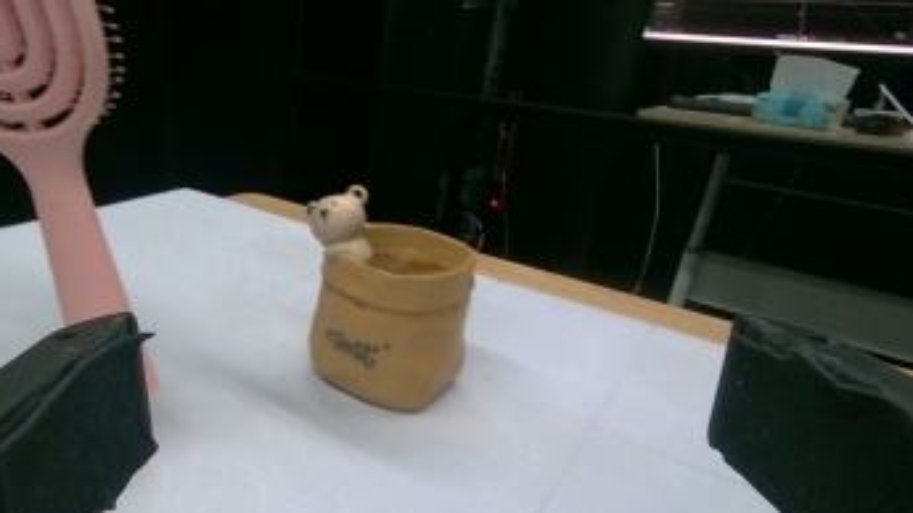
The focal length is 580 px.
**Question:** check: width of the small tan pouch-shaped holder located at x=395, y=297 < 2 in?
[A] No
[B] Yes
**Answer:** A

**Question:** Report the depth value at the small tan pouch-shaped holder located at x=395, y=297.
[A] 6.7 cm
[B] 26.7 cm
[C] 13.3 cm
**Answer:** B

